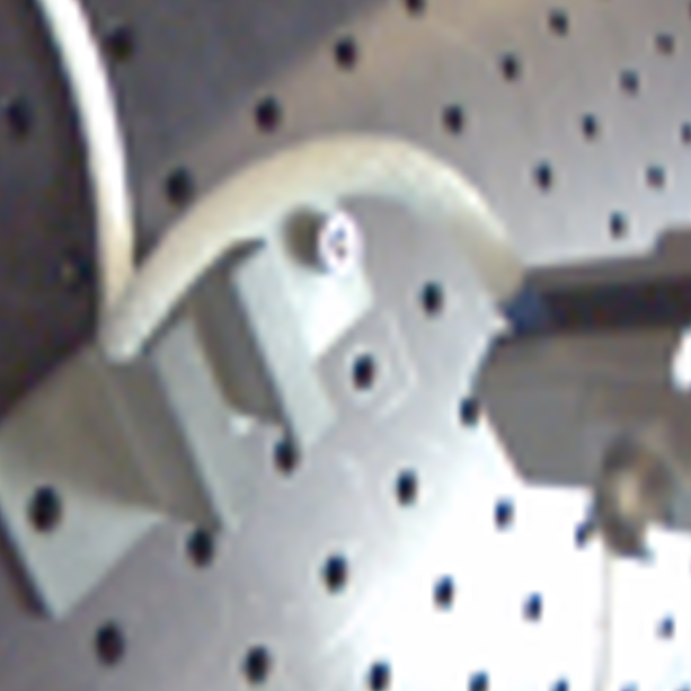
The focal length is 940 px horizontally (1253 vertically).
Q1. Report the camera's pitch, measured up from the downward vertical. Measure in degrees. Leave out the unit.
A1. 37

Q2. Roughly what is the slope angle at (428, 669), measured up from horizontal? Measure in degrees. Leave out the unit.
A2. 0

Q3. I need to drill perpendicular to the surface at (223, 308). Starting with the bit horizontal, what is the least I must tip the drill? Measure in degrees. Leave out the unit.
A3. 4

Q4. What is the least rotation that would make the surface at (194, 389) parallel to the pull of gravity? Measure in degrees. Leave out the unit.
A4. 85

